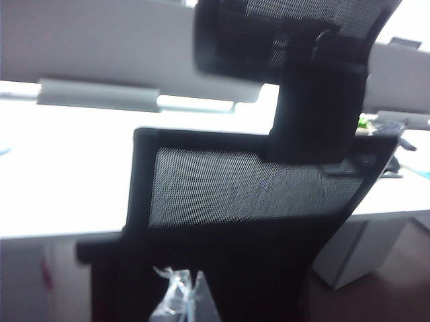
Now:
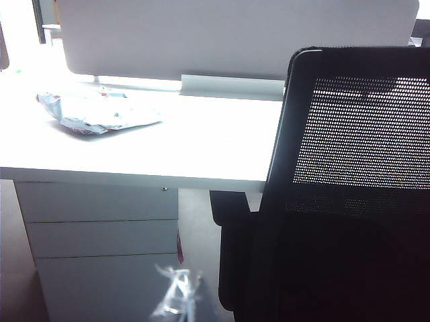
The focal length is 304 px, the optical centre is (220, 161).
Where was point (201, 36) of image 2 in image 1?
[61, 36]
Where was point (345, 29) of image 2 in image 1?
hidden
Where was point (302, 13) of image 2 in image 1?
[172, 23]
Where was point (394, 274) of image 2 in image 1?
[244, 286]
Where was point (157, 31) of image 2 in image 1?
[5, 28]
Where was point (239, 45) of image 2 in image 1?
[107, 49]
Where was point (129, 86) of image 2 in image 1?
out of view
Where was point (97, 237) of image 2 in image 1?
out of view
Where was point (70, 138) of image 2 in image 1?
out of view
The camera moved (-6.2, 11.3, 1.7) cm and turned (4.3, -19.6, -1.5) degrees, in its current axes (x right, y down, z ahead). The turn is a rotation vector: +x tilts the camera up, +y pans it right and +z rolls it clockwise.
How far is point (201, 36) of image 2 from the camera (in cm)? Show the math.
Same point in image 1: (61, 36)
Lens distortion: small
Corrected for the turn = (61, 36) rotated by (-4.3, 19.6, 1.5) degrees = (182, 71)
Shift in y = 71 - 36 = 35 px
Pixels from centre = 71 - 161 = -90 px
Depth = (focal length · move down - pixels from centre · move ahead) / shift = (304 · 11.3 - (-90) · 1.7) / 35 = (3435.2 - (-153)) / 35 = 3588.2 / 35 = 102.5 cm
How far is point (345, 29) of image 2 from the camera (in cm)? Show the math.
Same point in image 1: hidden, so can't triangulate
Depth by eye ≈ 104.7 cm
